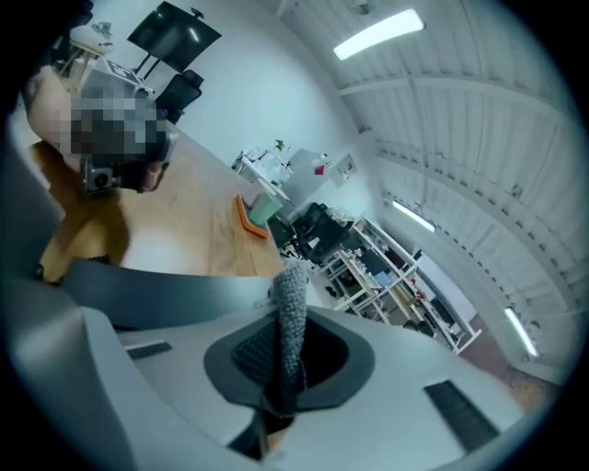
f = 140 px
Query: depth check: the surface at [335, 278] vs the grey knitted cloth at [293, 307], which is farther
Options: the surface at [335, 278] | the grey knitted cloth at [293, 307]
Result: the surface at [335, 278]
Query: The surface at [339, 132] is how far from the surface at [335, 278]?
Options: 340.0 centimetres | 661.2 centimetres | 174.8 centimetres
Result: 340.0 centimetres
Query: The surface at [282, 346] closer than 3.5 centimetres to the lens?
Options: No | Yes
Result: No
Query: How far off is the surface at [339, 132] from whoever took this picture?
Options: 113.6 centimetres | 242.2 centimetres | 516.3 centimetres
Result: 242.2 centimetres
